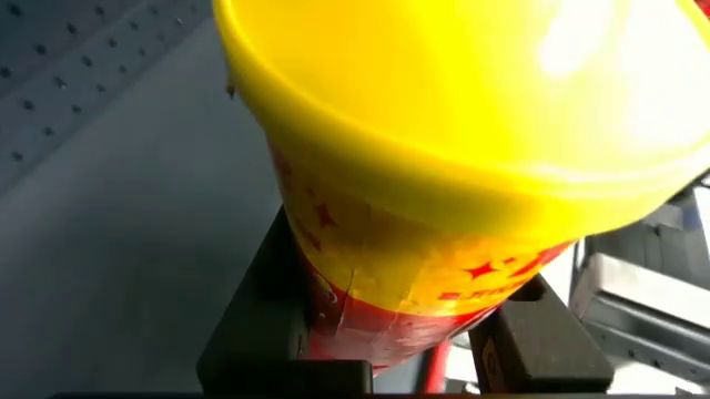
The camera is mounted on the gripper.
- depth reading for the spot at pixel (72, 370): 191 millimetres
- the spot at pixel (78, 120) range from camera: 262 millimetres
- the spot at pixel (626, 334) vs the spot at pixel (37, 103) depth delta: 177 millimetres
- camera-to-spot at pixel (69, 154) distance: 255 millimetres
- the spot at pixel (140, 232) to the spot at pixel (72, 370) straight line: 83 millimetres
